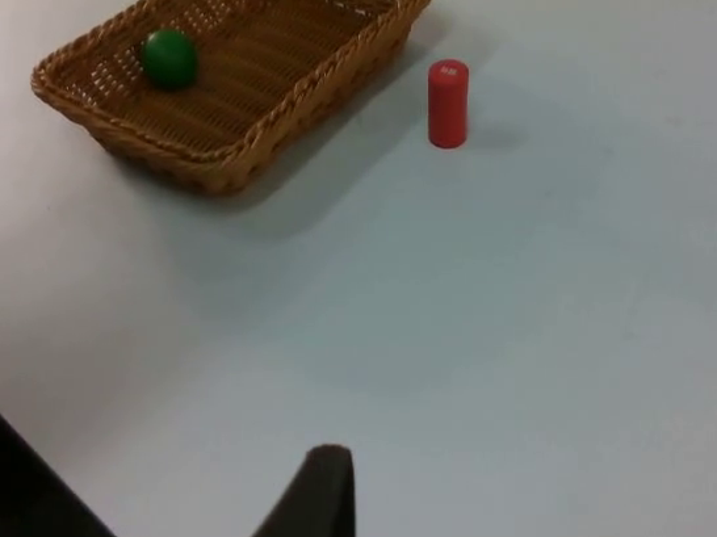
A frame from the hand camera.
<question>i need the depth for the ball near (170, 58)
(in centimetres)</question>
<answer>63.0 centimetres</answer>
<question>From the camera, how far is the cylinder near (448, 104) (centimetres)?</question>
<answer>58.2 centimetres</answer>
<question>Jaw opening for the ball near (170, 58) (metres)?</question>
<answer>0.044 metres</answer>
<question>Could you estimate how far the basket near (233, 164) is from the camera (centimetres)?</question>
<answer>52.7 centimetres</answer>
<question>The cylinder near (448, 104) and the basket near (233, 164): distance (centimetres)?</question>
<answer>16.4 centimetres</answer>
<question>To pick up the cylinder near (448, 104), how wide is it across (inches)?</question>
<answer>1.1 inches</answer>
